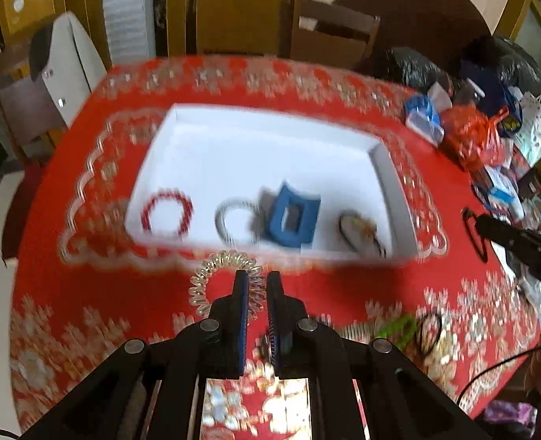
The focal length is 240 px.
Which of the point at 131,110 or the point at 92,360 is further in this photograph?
the point at 131,110

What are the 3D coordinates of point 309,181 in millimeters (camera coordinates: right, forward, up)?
(53, 326, 52)

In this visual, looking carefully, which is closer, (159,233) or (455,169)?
(159,233)

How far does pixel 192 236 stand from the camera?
25.3cm

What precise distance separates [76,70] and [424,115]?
0.99m

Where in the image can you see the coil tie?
[219,275]

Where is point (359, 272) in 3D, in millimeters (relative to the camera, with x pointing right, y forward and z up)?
(108, 275, -63)

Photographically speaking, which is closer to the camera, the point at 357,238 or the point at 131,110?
the point at 357,238

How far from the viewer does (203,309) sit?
0.433ft

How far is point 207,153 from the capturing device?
318mm

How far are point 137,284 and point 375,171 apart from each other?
373mm

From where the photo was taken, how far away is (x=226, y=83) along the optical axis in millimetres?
425

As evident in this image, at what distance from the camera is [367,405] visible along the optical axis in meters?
0.05

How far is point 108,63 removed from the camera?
74.2cm

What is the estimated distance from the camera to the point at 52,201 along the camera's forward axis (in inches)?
9.29

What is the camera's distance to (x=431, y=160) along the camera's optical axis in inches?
17.36

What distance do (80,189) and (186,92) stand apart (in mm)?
261

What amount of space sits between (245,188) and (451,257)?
34.9 centimetres
